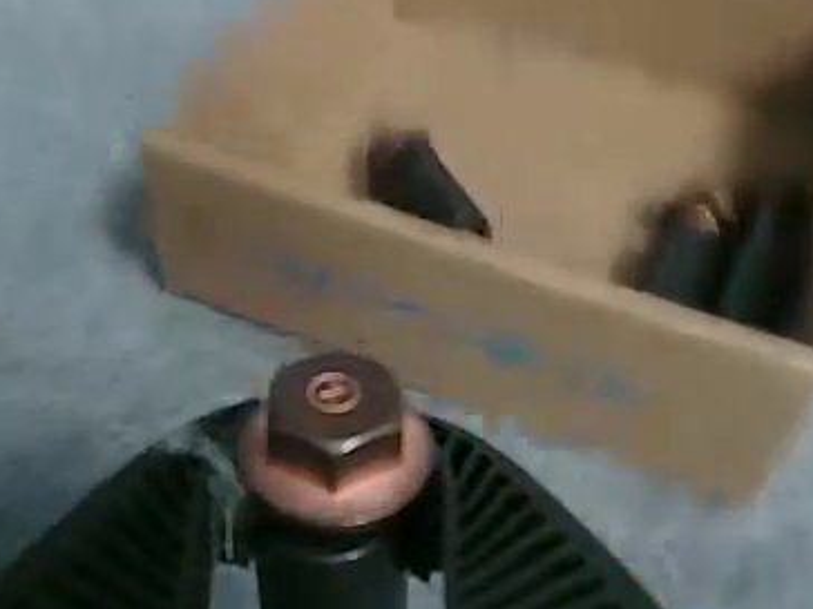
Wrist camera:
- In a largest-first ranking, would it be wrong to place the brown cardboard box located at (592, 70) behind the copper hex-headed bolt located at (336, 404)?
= yes
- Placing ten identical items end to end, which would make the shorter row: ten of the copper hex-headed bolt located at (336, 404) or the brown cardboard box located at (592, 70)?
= the copper hex-headed bolt
